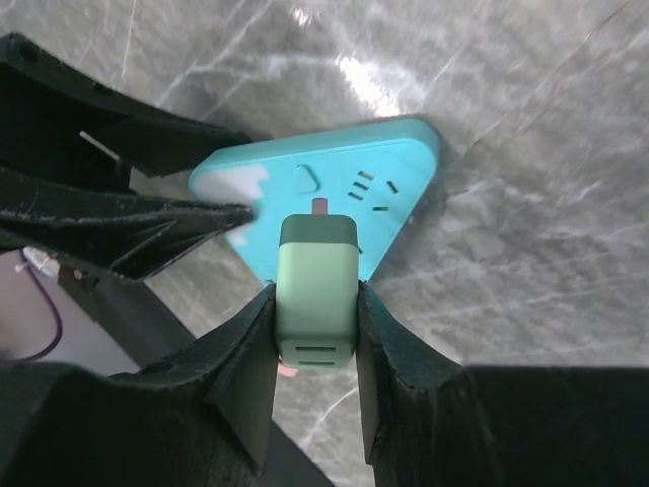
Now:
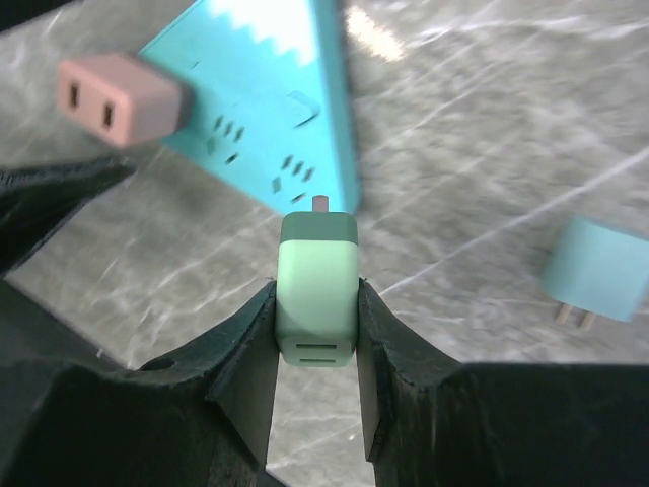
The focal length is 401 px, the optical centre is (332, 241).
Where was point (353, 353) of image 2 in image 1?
on the gripper
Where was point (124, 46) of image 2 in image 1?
hidden
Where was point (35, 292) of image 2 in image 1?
[170, 305]
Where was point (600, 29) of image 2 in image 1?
out of view
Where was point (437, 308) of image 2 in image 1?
hidden
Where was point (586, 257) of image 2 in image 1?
out of view
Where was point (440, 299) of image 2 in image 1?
hidden
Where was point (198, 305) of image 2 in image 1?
hidden
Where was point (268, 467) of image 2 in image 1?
moved
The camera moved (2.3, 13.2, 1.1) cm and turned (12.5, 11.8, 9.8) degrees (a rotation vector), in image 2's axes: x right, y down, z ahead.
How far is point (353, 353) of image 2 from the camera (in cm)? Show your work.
Same point in image 1: it moves with the camera, so can't triangulate
Depth by eye: about 8.3 cm
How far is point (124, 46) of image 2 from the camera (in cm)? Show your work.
Same point in image 1: hidden, so can't triangulate
Depth by eye: about 24.2 cm
